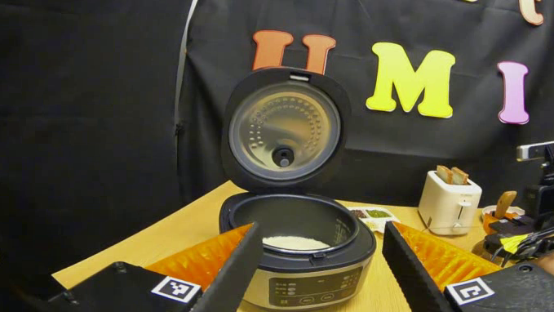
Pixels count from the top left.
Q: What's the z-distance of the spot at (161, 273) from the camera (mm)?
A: roughly 94 millimeters
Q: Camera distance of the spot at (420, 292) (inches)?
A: roughly 3.2 inches
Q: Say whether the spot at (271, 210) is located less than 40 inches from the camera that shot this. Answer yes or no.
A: yes
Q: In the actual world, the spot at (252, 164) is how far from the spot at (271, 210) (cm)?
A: roughly 9.7 centimeters
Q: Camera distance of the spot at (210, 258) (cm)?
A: roughly 11.4 centimeters
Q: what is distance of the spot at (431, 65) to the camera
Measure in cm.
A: roughly 77.4 centimeters
